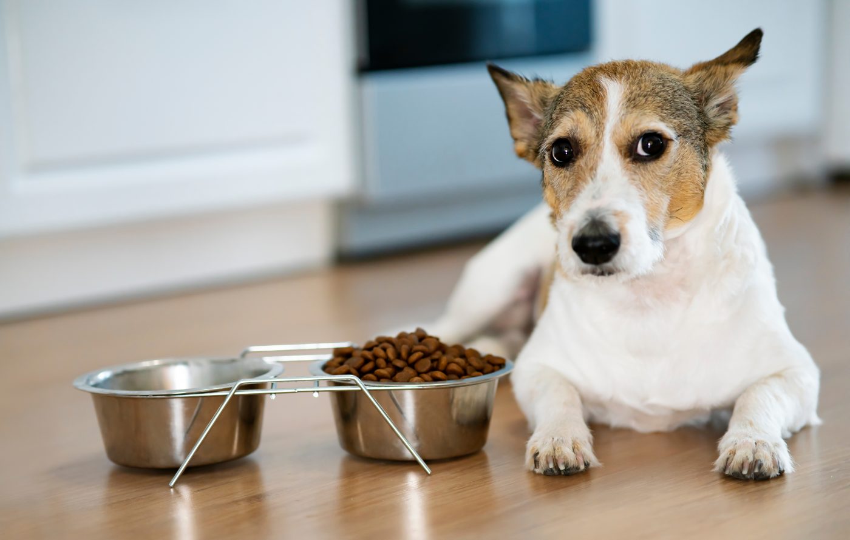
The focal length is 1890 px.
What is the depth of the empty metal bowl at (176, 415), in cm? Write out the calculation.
Edge pixels: (73, 385), (282, 368)
True size: about 14.0 cm
Size in the image = sqrt((282 - 73)^2 + (385 - 368)^2) = 210 px
Distance from the camera = focal length * true size / size in the image = 1890 * 14.0 / 210 = 126.0 cm
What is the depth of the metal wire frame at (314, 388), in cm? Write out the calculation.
Edge pixels: (167, 485), (432, 472)
True size: about 17.4 cm
Size in the image = sqrt((432 - 167)^2 + (485 - 472)^2) = 265 px
Distance from the camera = focal length * true size / size in the image = 1890 * 17.4 / 265 = 124.1 cm
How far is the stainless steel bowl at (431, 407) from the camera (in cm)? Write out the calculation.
Edge pixels: (329, 395), (510, 370)
True size: about 12.3 cm
Size in the image = sqrt((510 - 329)^2 + (395 - 370)^2) = 183 px
Distance from the camera = focal length * true size / size in the image = 1890 * 12.3 / 183 = 127.0 cm
